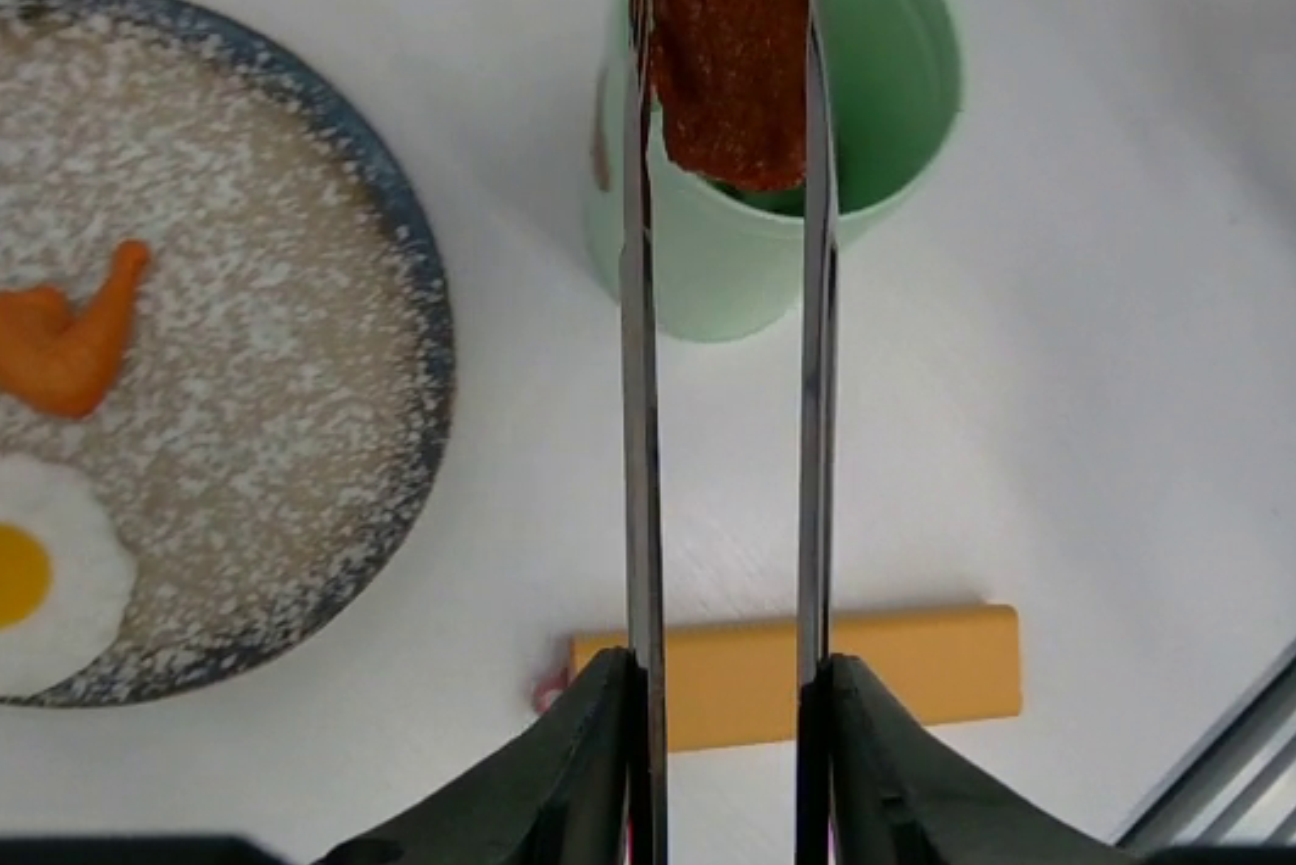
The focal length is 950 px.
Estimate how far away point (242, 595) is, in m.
0.37
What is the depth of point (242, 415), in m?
0.37
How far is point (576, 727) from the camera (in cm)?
10.7
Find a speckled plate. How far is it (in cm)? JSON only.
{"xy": [261, 454], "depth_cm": 37.6}
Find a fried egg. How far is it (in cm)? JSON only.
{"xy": [49, 566], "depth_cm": 35.1}
